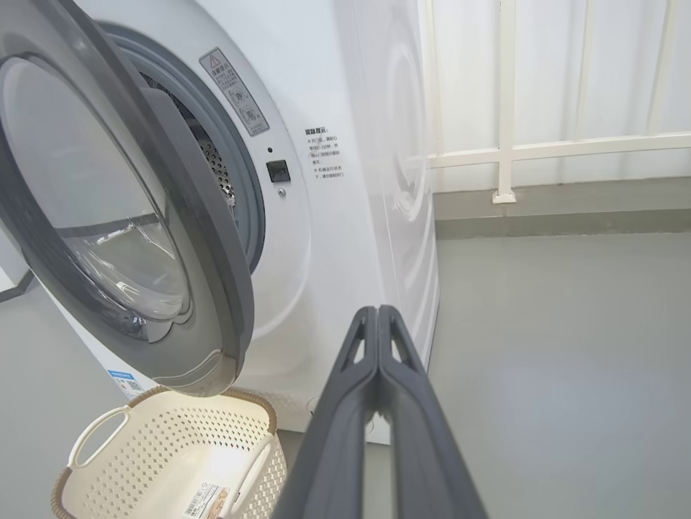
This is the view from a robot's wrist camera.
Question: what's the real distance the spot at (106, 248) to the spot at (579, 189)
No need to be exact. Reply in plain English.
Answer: It's about 126 centimetres.

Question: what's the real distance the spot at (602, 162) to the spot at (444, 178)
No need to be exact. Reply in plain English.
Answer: It's about 50 centimetres.

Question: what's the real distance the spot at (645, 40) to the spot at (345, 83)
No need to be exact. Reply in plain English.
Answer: It's about 103 centimetres.

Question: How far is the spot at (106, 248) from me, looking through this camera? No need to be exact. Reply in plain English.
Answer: About 49 centimetres from the camera.

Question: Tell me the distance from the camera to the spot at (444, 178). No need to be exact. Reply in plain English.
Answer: 119 centimetres from the camera.

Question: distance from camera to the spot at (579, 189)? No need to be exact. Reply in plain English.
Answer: 109 centimetres.

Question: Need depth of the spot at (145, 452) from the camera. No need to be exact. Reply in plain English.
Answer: Roughly 60 centimetres from the viewpoint.

